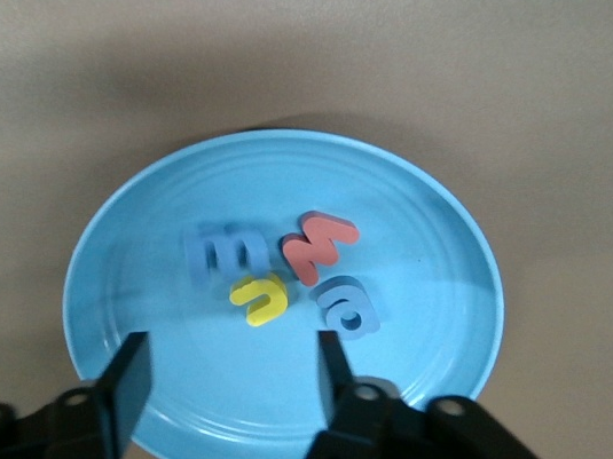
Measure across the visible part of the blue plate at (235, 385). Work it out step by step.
True size ≈ 19.0 cm
Opposite edges: (73, 363), (473, 221)
Size in pixels = √((473 − 73)² + (363 − 221)²) = 424 px
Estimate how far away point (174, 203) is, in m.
0.195
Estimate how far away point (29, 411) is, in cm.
25.5
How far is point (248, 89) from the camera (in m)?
0.184
